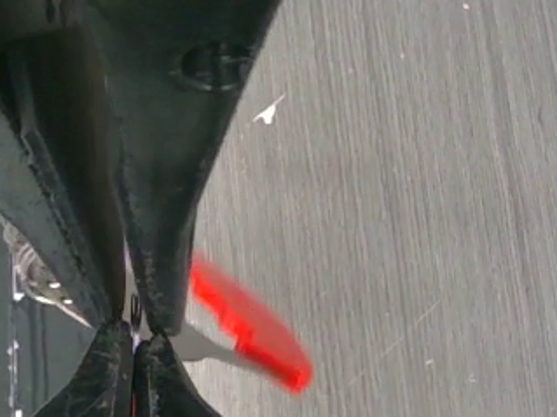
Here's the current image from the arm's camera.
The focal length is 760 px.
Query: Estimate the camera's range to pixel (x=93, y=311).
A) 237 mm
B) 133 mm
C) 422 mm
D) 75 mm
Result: B
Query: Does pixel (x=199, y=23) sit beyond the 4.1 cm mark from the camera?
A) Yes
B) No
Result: A
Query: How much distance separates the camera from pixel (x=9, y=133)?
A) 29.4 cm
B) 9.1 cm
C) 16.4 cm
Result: B
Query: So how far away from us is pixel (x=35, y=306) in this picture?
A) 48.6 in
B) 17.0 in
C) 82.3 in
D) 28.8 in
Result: B
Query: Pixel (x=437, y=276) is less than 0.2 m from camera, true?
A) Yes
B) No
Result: B
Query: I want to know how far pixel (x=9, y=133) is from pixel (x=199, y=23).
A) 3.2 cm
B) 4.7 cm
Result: A
